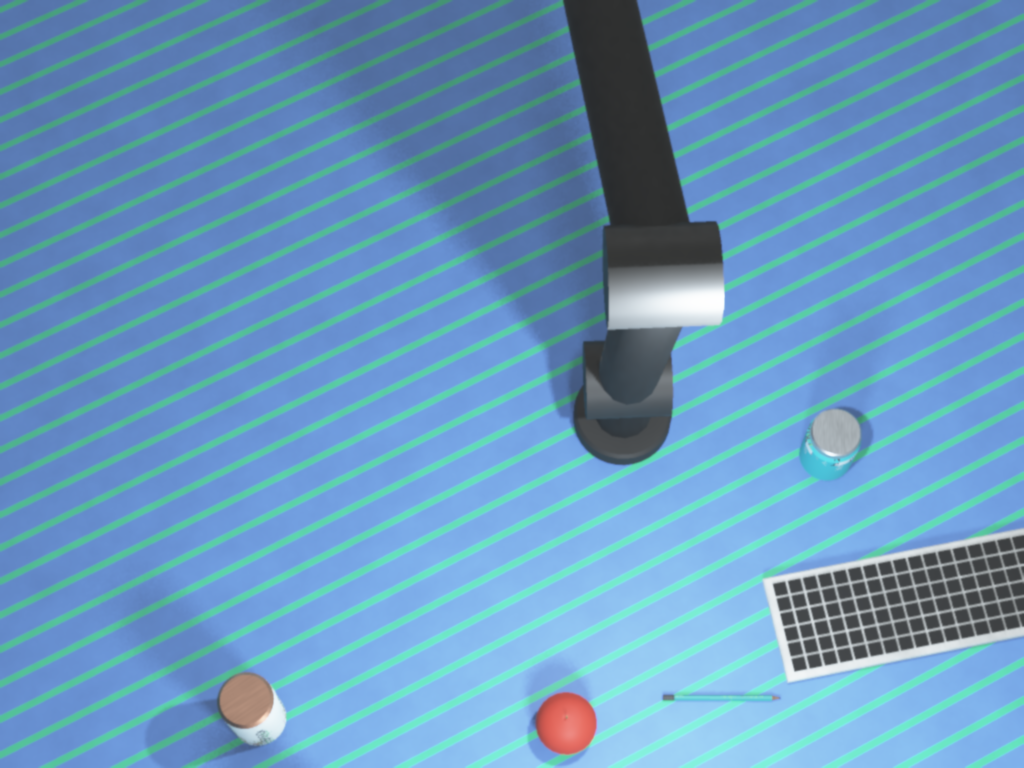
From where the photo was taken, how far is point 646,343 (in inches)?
73.87

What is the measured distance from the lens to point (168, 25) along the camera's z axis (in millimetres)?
2646

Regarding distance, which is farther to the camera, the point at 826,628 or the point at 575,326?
the point at 575,326

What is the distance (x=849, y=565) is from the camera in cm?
235.5

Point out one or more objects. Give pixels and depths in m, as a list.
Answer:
- keyboard (898, 605): 2.337 m
- pencil (719, 697): 2.308 m

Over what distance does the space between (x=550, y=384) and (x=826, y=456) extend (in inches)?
14.50

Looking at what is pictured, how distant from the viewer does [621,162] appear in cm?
176.8

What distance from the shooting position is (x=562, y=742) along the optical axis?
224.0cm

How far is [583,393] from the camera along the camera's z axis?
95.07 inches

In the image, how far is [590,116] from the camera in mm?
1825

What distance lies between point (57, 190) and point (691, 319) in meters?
1.159

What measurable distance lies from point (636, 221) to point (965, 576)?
85.2 cm

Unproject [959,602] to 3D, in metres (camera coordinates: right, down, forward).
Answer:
(0.546, 0.267, 2.334)

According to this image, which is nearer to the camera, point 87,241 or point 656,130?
point 656,130

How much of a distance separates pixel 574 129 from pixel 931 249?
50.1cm

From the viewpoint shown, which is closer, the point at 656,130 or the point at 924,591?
the point at 656,130

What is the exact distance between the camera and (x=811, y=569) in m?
2.356

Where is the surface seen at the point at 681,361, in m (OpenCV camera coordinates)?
(0.219, -0.029, 2.466)
